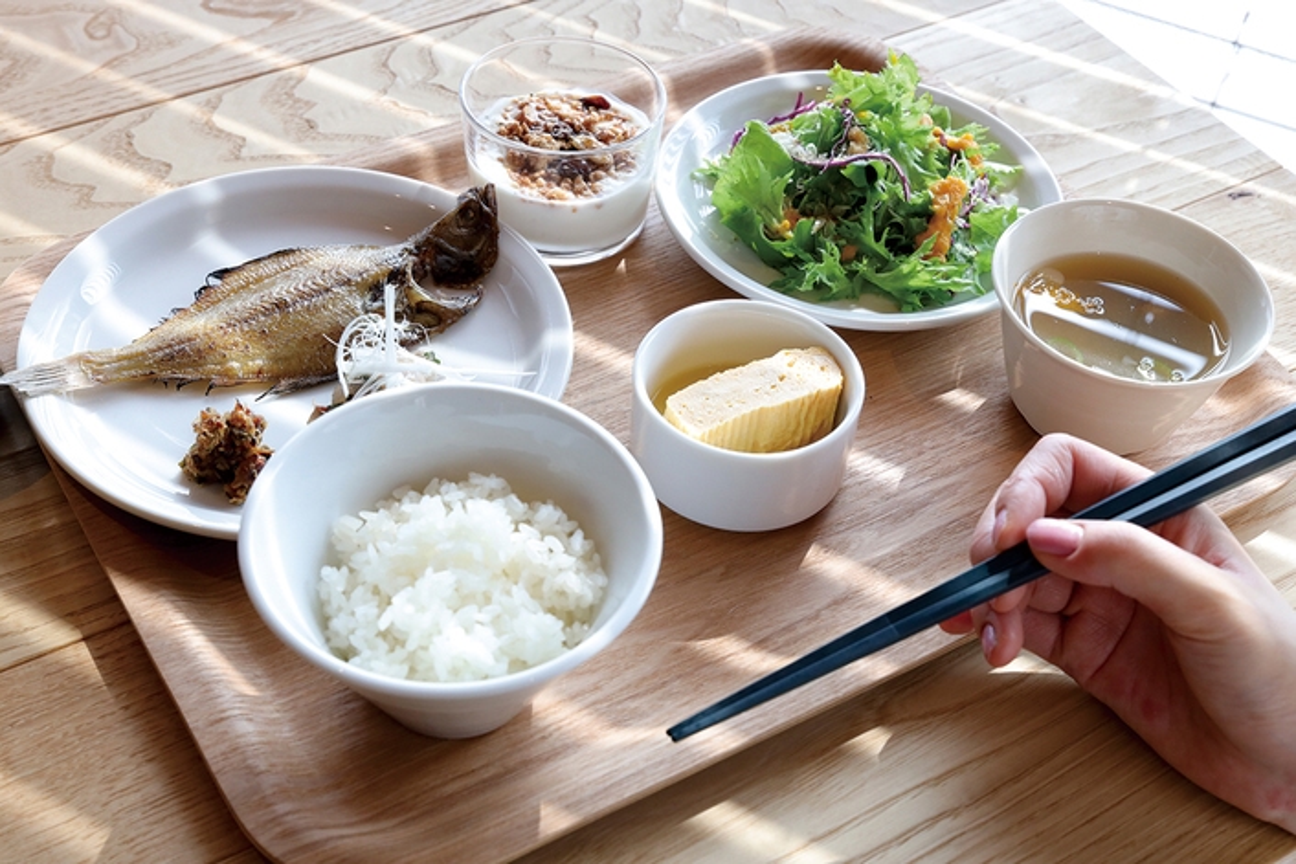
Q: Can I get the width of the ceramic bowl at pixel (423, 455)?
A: 0.129 m
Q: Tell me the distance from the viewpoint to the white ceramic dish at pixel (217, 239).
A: 0.699 m
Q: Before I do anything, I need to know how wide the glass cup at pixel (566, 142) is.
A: 0.082 m
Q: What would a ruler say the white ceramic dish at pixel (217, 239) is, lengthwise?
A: 0.197 m
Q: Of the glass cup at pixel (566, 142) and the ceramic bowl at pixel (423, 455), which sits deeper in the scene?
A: the glass cup
